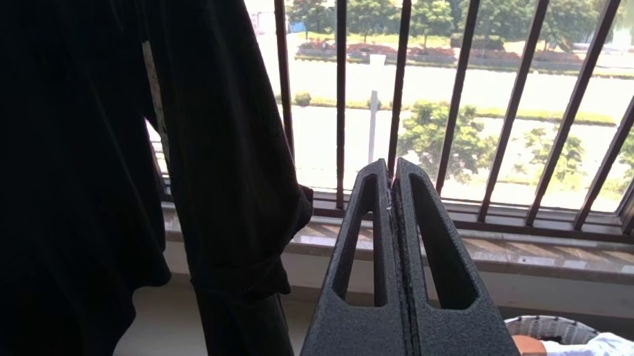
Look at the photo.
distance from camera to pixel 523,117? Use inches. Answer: The camera is 40.0 in from pixel 523,117.
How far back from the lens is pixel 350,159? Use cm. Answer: The camera is 118.7 cm from pixel 350,159.
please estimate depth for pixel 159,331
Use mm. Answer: Estimated at 1319 mm.
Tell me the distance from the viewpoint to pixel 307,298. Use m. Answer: It's about 1.359 m away.
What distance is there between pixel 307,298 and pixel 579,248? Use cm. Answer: About 77.4 cm.
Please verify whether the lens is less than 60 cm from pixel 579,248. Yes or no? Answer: no
